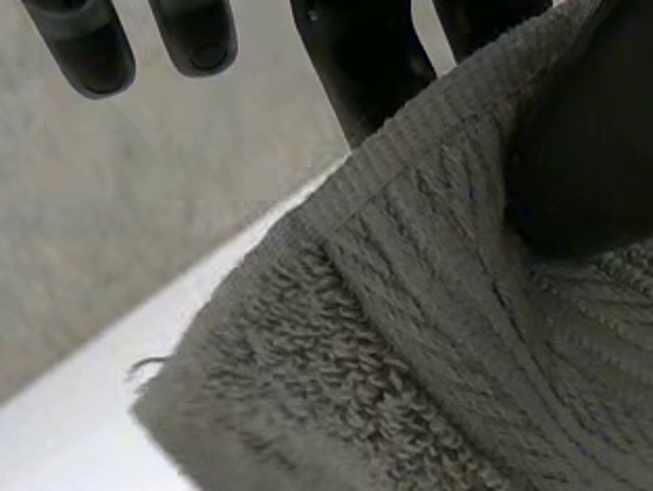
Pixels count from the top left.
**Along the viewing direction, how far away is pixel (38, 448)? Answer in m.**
0.53 m

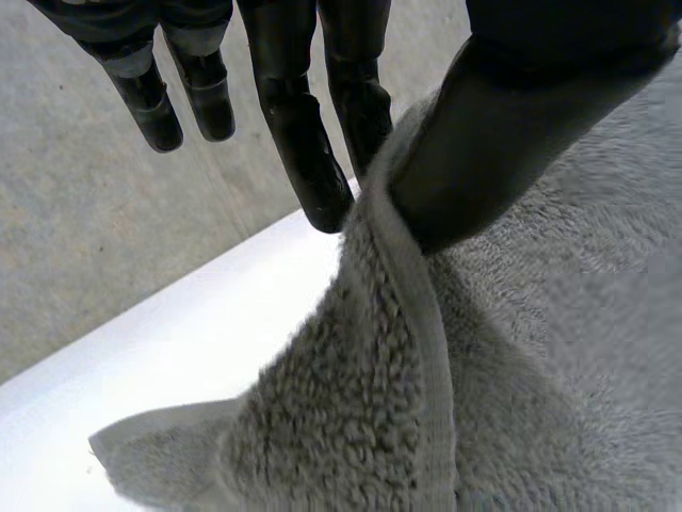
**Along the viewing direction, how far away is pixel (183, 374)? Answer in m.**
0.40 m

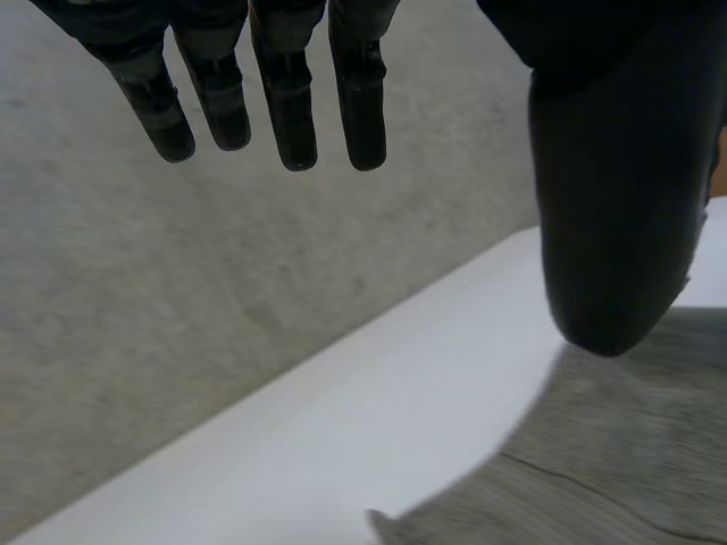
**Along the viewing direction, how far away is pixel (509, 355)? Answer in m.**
0.50 m

